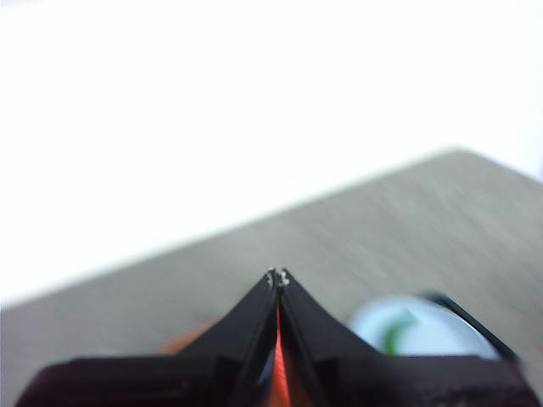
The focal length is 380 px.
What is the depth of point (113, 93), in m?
0.620
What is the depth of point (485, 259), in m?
0.741
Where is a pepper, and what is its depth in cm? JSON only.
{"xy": [396, 331], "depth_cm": 60.2}
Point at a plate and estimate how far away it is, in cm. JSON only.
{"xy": [423, 331], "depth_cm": 60.1}
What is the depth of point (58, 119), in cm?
59.7
